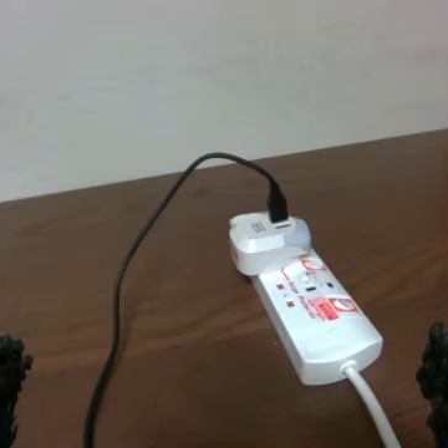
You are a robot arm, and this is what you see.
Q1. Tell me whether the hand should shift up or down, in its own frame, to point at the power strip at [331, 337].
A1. Down.

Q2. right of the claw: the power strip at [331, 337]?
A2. Yes.

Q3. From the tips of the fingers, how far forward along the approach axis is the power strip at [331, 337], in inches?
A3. ~6.0 in.

